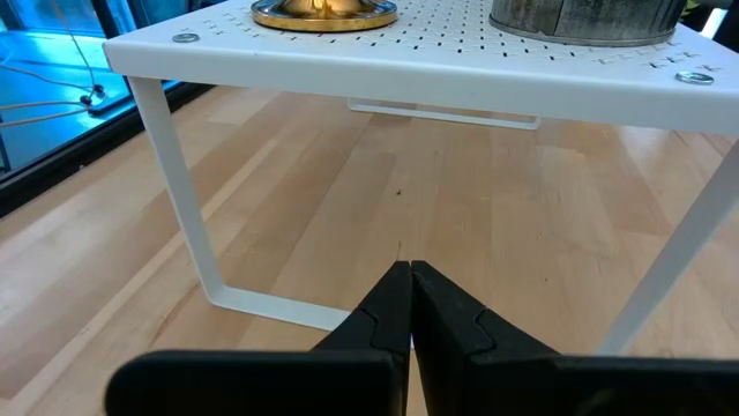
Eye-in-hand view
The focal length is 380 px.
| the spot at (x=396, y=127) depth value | 0.43 meters |
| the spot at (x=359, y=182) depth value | 0.35 meters |
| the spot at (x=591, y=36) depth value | 0.14 meters |
